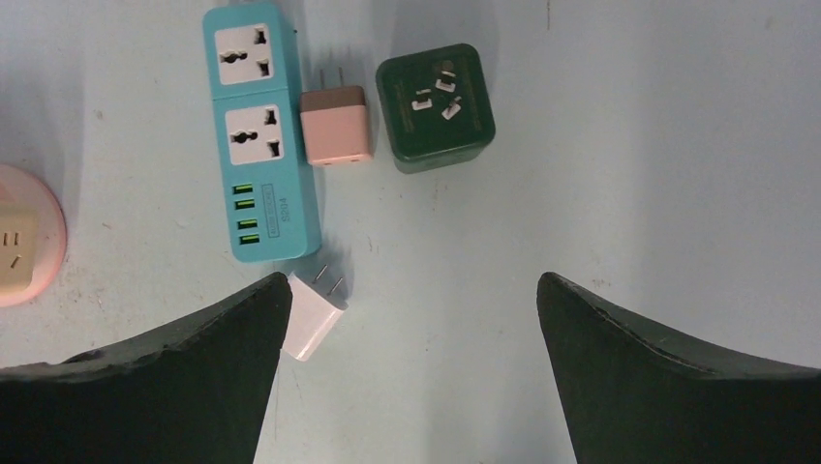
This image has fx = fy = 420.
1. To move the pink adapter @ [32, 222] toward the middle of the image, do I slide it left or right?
Right
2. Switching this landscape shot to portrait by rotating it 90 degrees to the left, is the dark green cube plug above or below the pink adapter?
Above
